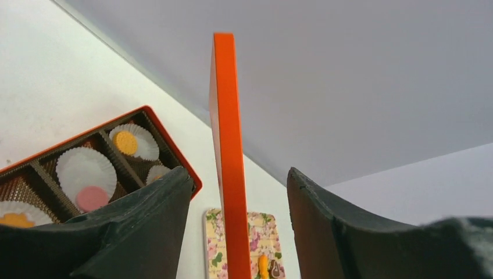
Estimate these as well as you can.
- Would the paper cup near (147, 148) need a longer hook than the orange lid near (223, 93) to pull it in to the camera?
a. no b. yes
- b.
- Sweeping your eyes left to right across the picture, which one do you see second, the pink cookie near (91, 199) or the orange lid near (223, 93)?
a. the pink cookie b. the orange lid
- b.
- If someone pokes the right side of the pink cookie near (91, 199) from the camera's perspective, does it slide farther or closer with respect to the orange lid near (223, 93)?
a. closer b. farther
- b.
- If someone said the orange lid near (223, 93) is farther from the camera than the paper cup near (147, 148), would they be right or wrong?
a. wrong b. right
- a.
- Calling sorted(objects, key=lambda o: o.y) on pixel coordinates with y pointing down, which is last, the paper cup near (147, 148) or the orange lid near (223, 93)?
a. the paper cup b. the orange lid
- a.
